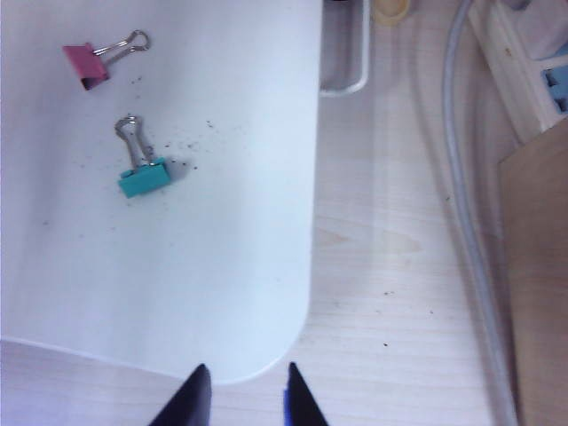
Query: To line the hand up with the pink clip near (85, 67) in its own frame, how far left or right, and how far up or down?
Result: The alignment correction needed for the pink clip near (85, 67) in gripper coordinates is 0.115 m to the left and 0.029 m up.
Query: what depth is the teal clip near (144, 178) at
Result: Estimated at 0.221 m.
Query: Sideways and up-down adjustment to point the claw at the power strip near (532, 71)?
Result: Adjust 0.176 m to the right and 0.017 m up.
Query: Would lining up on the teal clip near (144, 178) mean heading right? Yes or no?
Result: no
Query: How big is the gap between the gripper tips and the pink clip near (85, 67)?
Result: roughly 0.219 m
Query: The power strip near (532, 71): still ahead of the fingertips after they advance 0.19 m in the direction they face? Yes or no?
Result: yes
